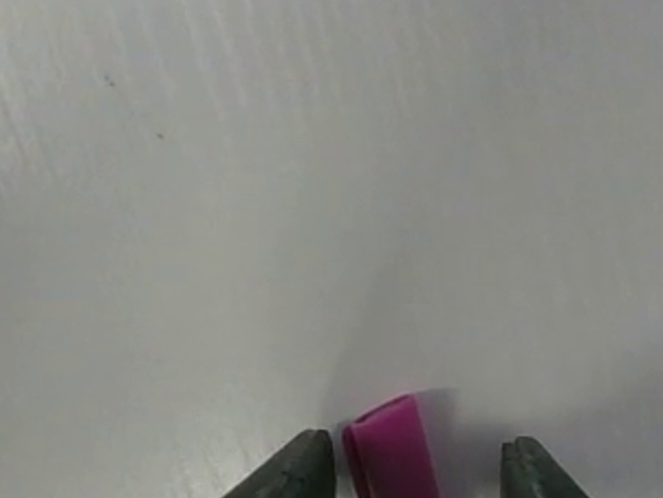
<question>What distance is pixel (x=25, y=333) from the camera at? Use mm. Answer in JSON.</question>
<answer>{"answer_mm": 158}</answer>
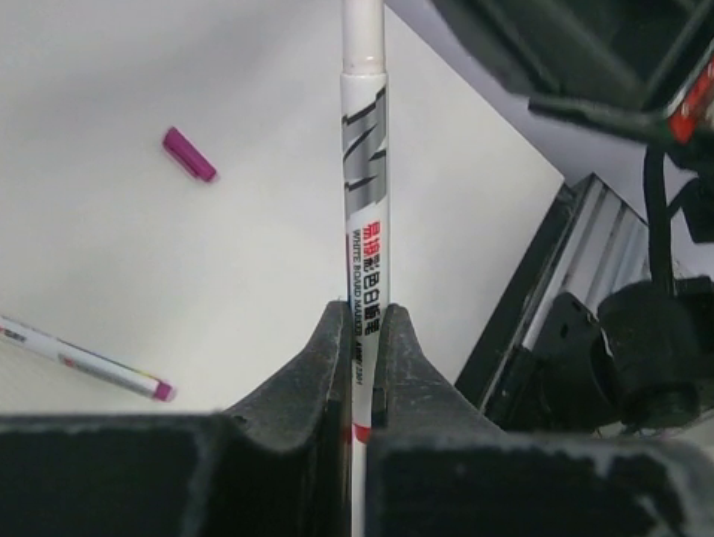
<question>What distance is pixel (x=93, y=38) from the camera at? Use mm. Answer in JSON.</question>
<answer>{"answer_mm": 407}</answer>
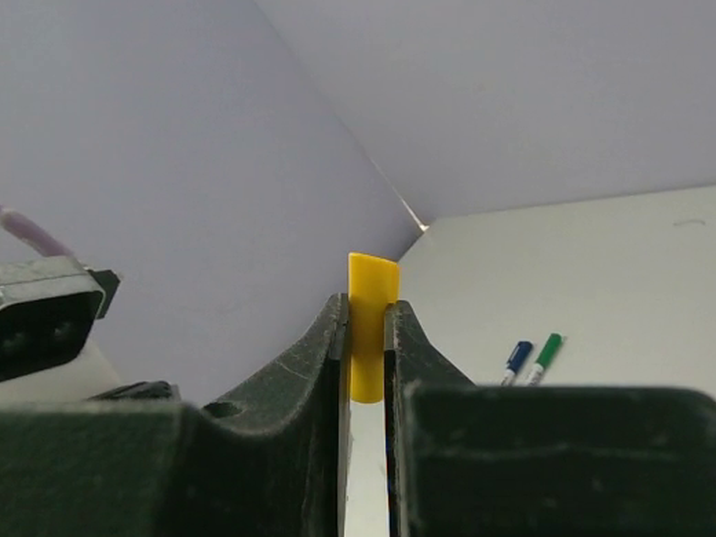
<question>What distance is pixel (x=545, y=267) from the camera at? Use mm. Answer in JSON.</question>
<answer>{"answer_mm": 674}</answer>
